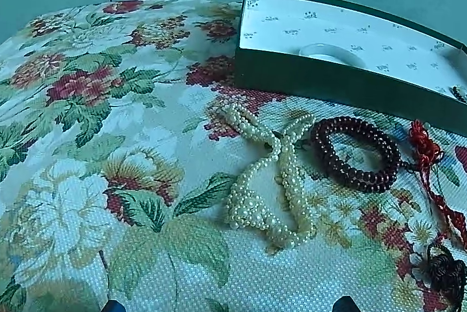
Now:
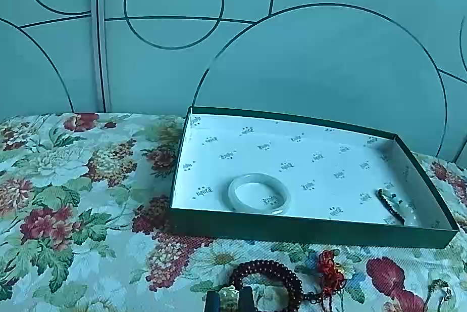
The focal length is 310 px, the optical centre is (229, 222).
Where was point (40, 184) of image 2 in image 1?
[74, 54]
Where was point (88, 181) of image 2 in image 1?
[131, 46]
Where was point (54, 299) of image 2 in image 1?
[80, 153]
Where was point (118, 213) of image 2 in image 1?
[169, 69]
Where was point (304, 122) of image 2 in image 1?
[371, 13]
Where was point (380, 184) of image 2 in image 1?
[453, 84]
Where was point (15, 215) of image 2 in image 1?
[42, 82]
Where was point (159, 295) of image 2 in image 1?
[222, 144]
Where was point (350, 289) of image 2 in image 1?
[444, 169]
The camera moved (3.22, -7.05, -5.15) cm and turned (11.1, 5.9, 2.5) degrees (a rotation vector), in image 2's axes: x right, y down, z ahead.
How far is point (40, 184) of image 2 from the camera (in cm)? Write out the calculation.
In image 1: (74, 54)
Lens distortion: too large to triangulate
Estimated depth: about 32.4 cm
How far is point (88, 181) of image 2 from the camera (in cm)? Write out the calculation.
In image 1: (131, 46)
Lens distortion: too large to triangulate
Estimated depth: about 33.4 cm
